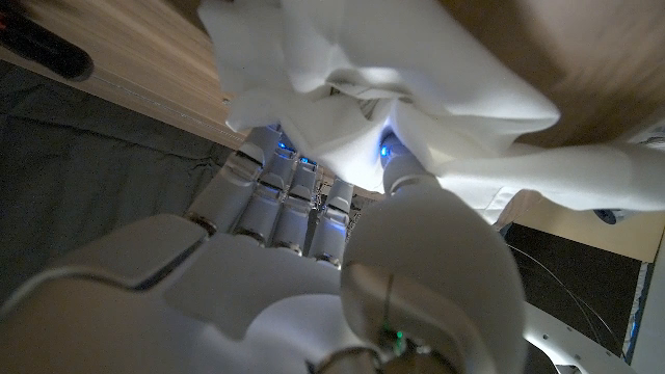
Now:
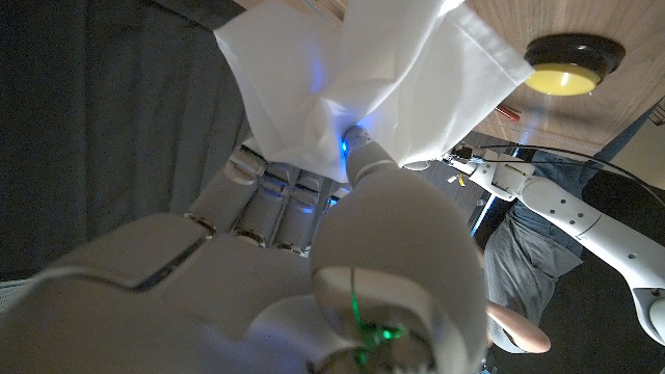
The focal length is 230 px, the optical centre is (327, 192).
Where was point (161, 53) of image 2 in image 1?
[91, 174]
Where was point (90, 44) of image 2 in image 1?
[0, 176]
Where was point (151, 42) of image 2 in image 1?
[79, 166]
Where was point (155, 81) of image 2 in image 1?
[79, 201]
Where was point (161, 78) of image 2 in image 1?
[88, 197]
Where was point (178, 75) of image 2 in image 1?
[109, 192]
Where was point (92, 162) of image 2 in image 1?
out of view
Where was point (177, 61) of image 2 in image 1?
[109, 180]
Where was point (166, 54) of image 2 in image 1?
[97, 175]
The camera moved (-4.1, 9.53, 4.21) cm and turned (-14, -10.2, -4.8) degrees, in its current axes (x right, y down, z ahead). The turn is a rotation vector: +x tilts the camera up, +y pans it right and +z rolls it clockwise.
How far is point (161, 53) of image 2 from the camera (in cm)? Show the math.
Match in image 1: (91, 174)
Lens distortion: small, but non-square pixels can throw off triangulation
Depth: about 58.7 cm
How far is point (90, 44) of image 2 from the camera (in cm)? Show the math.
Match in image 1: (0, 176)
Lens distortion: small, but non-square pixels can throw off triangulation
Depth: about 51.1 cm
